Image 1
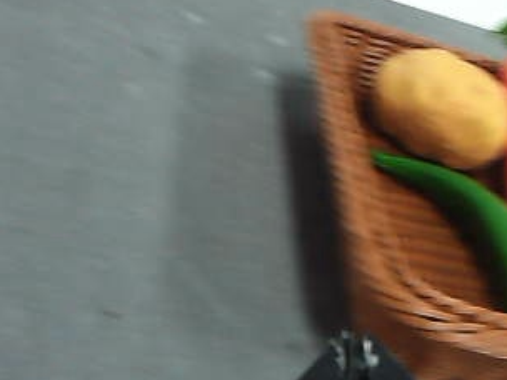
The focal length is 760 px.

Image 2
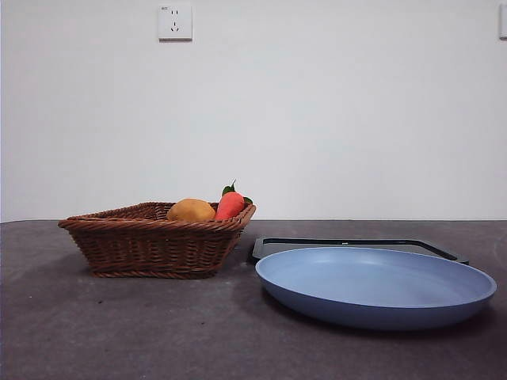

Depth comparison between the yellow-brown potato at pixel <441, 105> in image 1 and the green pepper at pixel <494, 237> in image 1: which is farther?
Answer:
The yellow-brown potato
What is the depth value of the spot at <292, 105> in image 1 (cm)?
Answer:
50.2 cm
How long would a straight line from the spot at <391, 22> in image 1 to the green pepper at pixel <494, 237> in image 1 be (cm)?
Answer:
40.7 cm
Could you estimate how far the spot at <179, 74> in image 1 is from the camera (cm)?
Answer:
49.0 cm
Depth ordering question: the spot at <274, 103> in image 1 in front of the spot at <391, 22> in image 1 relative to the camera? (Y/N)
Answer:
Y
